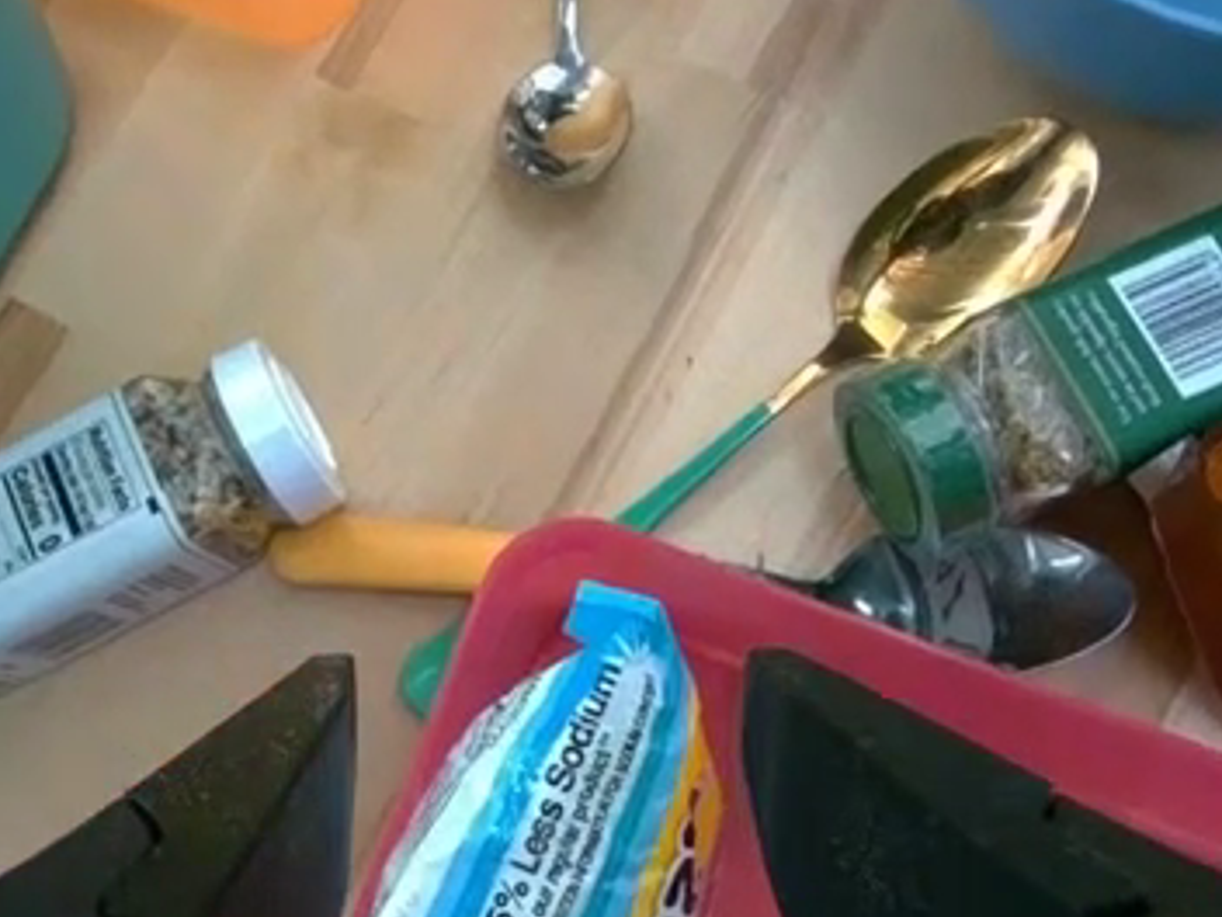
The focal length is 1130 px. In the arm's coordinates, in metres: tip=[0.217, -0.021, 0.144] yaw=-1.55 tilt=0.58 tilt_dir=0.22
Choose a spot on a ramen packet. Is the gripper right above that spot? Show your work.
Ramen packet: at (522, 873)
Going straight down, the gripper lands at: (568, 714)
Offset right in the image ≈ -0.007 m
Offset up in the image ≈ -0.023 m
Image right, in the arm's axes = (cos(yaw), sin(yaw)) = (cos(-1.55), sin(-1.55)) = (0.021, -1.000)
Image up, in the arm's axes = (-sin(yaw), cos(yaw)) = (1.000, 0.021)
Move = offset right × image right + offset up × image up = -0.007 × (0.021, -1.000) + (-0.023) × (1.000, 0.021) = (-0.023, 0.007) m
Goal = tip + move = (0.217, -0.021) + (-0.023, 0.007) = (0.194, -0.014) m
Distance to move = √((-0.023)² + 0.007²) = 0.024 m
Lined up (within 0.02 m)? 0.024 ≥ 0.02, so no
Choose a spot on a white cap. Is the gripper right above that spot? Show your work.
White cap: at (275, 435)
Going straight down, the gripper lands at: (568, 714)
Offset right in the image ≈ -0.066 m
Offset up in the image ≈ 0.063 m
Image right, in the arm's axes = (cos(yaw), sin(yaw)) = (cos(-1.55), sin(-1.55)) = (0.021, -1.000)
Image up, in the arm's axes = (-sin(yaw), cos(yaw)) = (1.000, 0.021)
Move = offset right × image right + offset up × image up = -0.066 × (0.021, -1.000) + 0.063 × (1.000, 0.021) = (0.062, 0.067) m
Goal = tip + move = (0.217, -0.021) + (0.062, 0.067) = (0.279, 0.046) m
Distance to move = √(0.062² + 0.067²) = 0.091 m
Lined up (within 0.02 m)? 0.091 ≥ 0.02, so no
